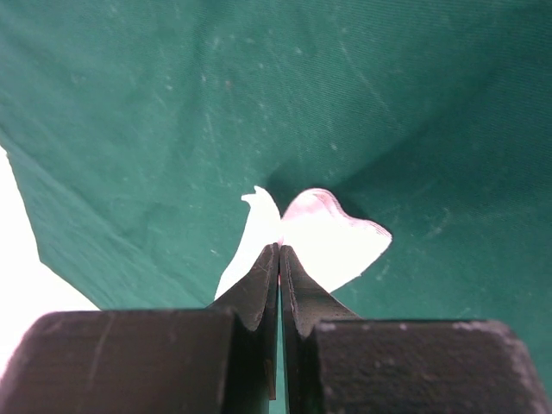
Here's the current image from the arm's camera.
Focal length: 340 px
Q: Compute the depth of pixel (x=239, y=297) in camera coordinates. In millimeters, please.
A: 89
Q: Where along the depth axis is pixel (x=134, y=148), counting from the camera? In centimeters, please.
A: 21.5
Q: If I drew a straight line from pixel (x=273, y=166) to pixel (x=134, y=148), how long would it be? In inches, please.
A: 4.1
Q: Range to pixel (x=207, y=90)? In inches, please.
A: 6.1
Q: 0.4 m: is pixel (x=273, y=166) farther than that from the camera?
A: no
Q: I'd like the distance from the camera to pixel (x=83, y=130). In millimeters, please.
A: 235
